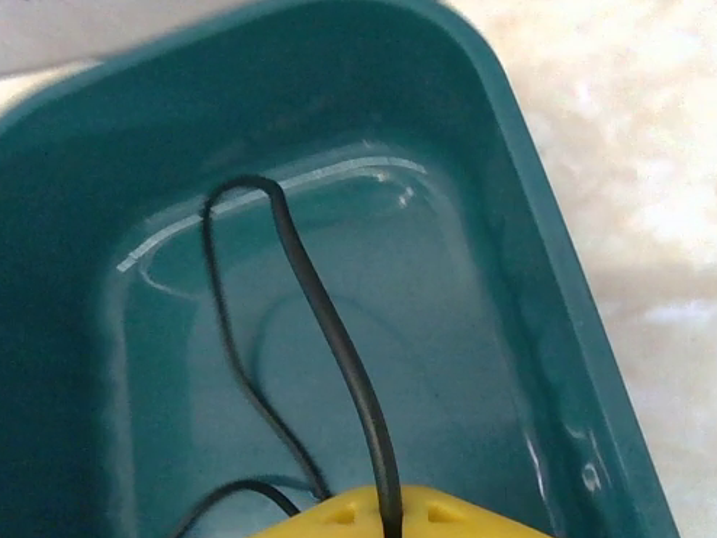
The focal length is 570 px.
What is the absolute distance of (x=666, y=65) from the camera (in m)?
0.189

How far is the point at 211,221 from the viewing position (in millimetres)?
207

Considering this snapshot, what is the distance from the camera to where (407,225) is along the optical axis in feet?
0.623

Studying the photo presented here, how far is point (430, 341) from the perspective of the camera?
17.6cm

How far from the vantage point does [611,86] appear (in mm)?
192

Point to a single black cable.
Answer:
[327,318]

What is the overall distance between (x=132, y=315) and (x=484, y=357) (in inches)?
4.85

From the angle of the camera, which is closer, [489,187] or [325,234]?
[489,187]

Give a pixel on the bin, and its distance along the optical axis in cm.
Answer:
(556,282), 11.1 cm

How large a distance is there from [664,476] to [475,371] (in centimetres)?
5.9

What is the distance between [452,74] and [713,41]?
0.353 feet

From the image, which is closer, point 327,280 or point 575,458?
point 575,458

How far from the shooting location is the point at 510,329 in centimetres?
16.6

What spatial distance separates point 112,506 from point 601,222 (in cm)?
17.9

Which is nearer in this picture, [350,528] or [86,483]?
[350,528]

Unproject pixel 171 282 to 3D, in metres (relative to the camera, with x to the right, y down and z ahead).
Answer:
(-0.066, 0.005, 0.206)

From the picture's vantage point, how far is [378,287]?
0.187 metres

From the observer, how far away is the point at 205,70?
0.162 m

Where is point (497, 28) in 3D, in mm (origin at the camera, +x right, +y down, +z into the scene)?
(51, -88, 212)
